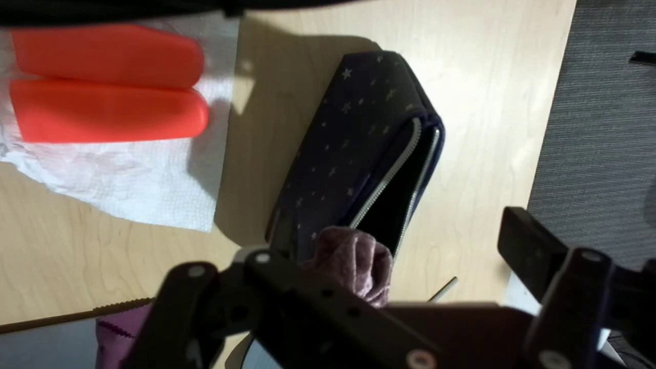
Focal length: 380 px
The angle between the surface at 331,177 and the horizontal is 90°.
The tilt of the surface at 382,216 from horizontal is 23°.
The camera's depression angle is 63°.
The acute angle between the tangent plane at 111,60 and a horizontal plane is 2°.
